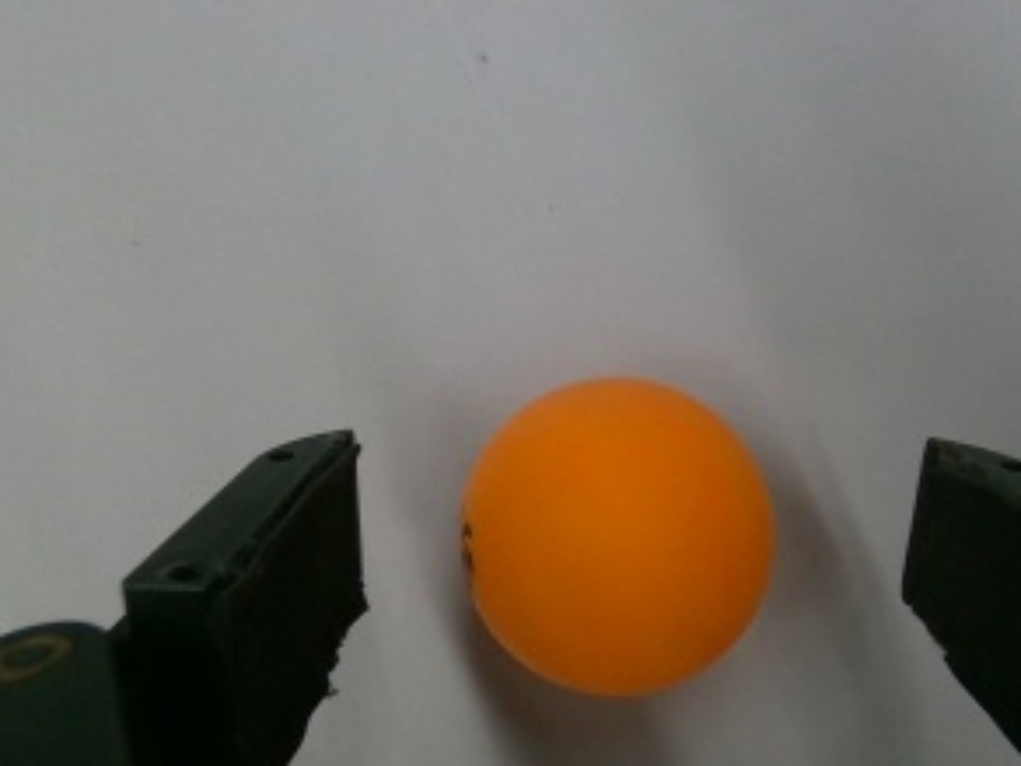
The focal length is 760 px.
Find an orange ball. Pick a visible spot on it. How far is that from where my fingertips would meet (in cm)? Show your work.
Where the fingertips would meet: pixel (618, 463), depth ≈ 11.2 cm
Orange ball: pixel (617, 533), depth ≈ 8.5 cm
Forward = object depth − fingertip depth = 8.5 − 11.2 = -2.7 cm
Right of the fingertips ≈ -0.2 cm
Down from the fingertips ≈ 0.6 cm
Straight-line distance = √(forward² + right² + down²) = √((-2.7)² + (-0.2)² + 0.6²) = 2.8 cm
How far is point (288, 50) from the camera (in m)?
0.14
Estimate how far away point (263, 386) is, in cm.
12.7
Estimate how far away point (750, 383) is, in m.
0.12
